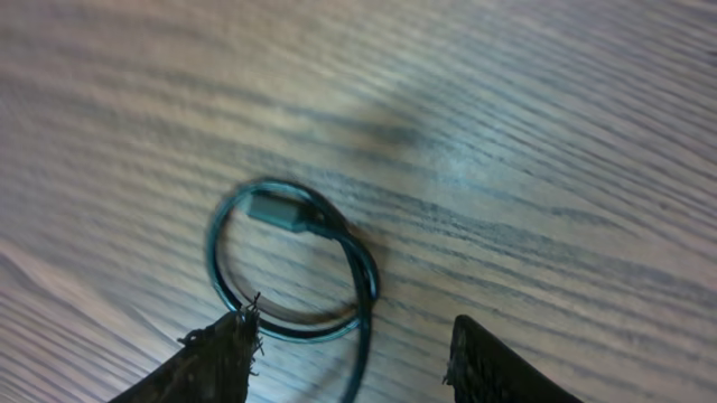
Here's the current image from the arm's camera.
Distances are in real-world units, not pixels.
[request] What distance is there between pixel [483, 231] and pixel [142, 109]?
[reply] Approx. 0.147 m
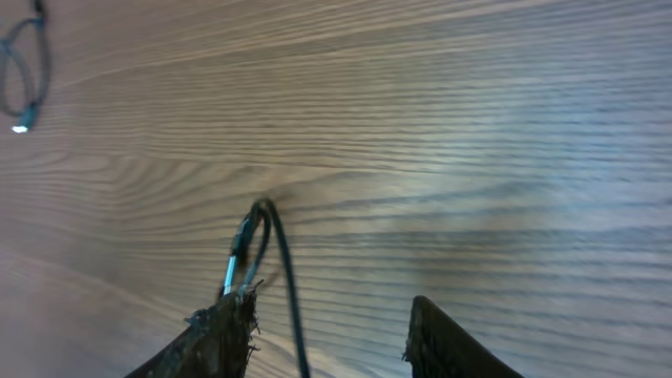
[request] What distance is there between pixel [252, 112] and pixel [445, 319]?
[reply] Approx. 0.222 m
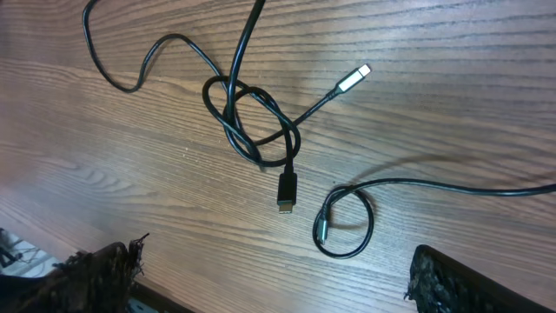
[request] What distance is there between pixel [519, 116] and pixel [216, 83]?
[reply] Approx. 0.265 m
